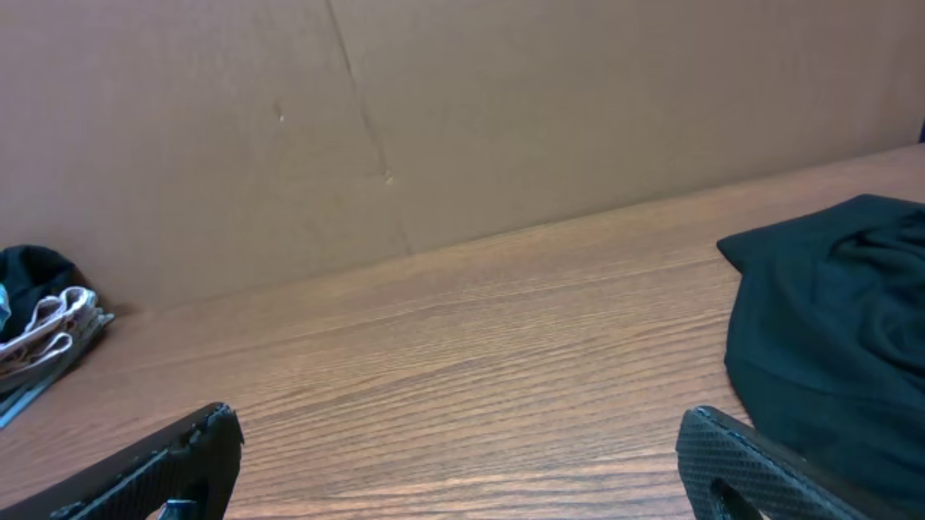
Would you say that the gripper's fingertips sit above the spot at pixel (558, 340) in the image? No.
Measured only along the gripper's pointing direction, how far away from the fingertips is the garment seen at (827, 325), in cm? 20.0 centimeters.
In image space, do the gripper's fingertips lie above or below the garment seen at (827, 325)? Below.
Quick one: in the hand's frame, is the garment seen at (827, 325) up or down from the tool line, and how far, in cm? Down by 10.3 centimeters.
